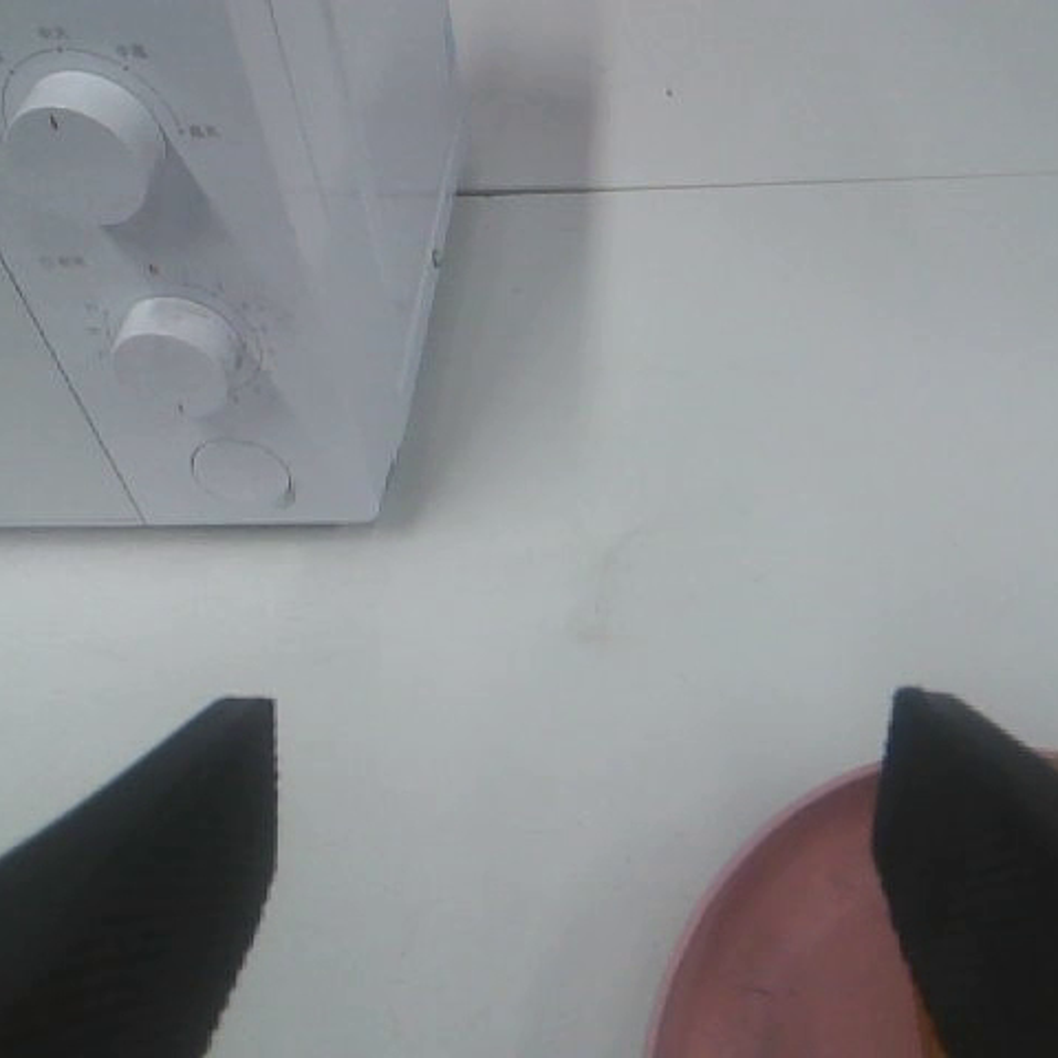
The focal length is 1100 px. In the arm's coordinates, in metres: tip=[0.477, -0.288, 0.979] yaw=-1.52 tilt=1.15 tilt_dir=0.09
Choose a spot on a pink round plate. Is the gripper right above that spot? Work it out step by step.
Pink round plate: at (785, 968)
Spot straight below the gripper: below the picture
Offset right in the picture ~ 0.048 m
Offset up in the picture ~ 0.060 m
Picture right, in the arm's axes = (cos(yaw), sin(yaw)) = (cos(-1.52), sin(-1.52)) = (0.051, -0.999)
Picture up, in the arm's axes = (-sin(yaw), cos(yaw)) = (0.999, 0.051)
Move = offset right * picture right + offset up * picture up = 0.048 * (0.051, -0.999) + 0.060 * (0.999, 0.051) = (0.062, -0.045) m
New position = tip + move = (0.477, -0.288) + (0.062, -0.045) = (0.539, -0.333) m
Length of the move = sqrt(0.062**2 + (-0.045)**2) = 0.077 m
Lined up (within 0.02 m)? 0.077 >= 0.02, so no
